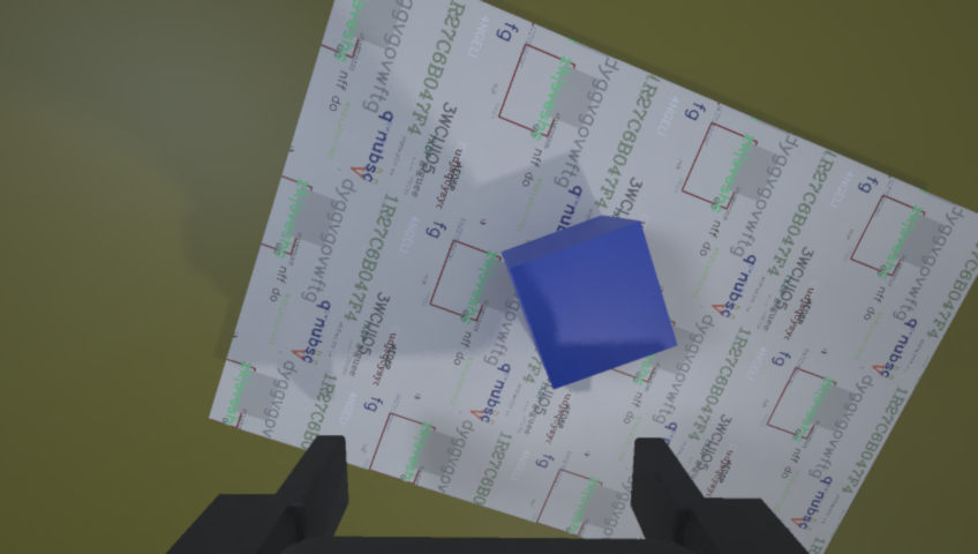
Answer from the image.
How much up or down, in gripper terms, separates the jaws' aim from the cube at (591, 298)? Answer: up: 4.8 centimetres
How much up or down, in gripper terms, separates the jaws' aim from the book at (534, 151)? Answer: up: 8.7 centimetres
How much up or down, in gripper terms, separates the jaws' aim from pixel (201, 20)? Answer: up: 13.2 centimetres
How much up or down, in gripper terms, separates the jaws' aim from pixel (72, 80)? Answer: up: 11.2 centimetres
